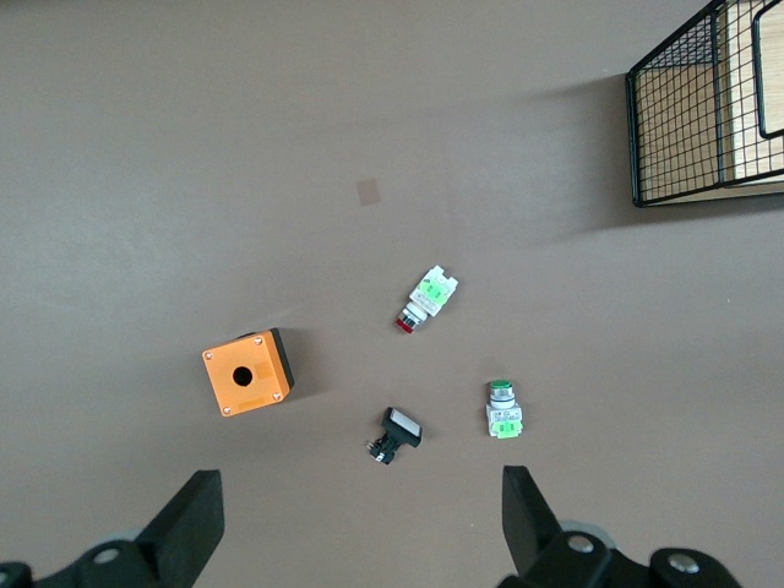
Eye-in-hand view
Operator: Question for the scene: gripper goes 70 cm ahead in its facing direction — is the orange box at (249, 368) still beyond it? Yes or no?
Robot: no
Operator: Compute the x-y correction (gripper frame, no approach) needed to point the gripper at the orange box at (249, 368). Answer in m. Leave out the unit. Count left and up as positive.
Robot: (0.150, -0.043)
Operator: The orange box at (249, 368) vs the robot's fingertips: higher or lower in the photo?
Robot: higher
